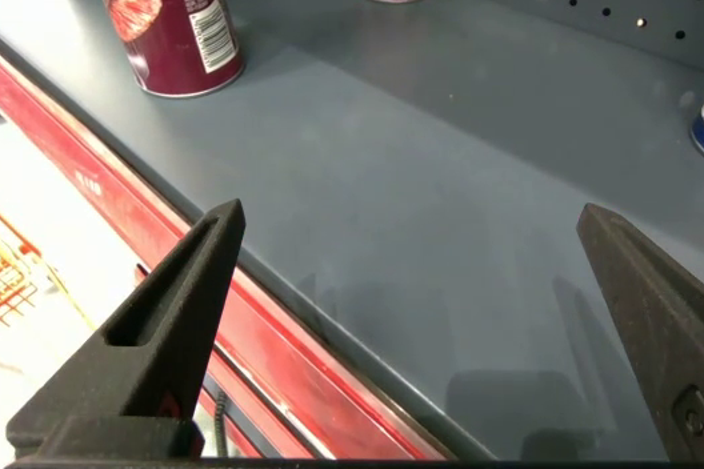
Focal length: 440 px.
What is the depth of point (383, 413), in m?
0.144
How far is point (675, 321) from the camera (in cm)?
8.2
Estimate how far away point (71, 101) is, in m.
0.254
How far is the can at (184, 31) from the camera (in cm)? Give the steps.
Real size: about 5.9 cm
Edge pixels: (126, 50), (229, 17)
Size in the image = sqrt((229 - 126)^2 + (50 - 17)^2) = 108 px
Distance from the camera = focal length * real size / size in the image = 440 * 5.9 / 108 = 24.0 cm
